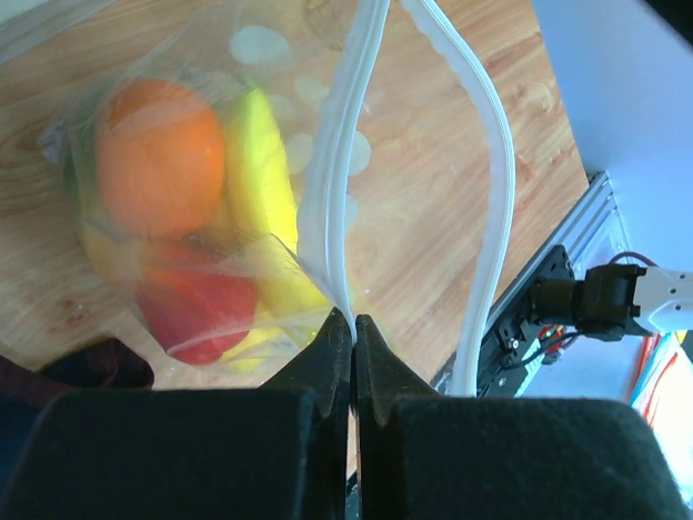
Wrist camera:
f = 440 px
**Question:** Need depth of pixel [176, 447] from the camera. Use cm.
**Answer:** Approximately 3 centimeters

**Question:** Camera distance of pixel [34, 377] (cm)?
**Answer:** Approximately 26 centimeters

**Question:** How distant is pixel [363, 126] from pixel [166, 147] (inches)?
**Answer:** Approximately 11 inches

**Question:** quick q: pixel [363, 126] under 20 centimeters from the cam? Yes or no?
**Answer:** No

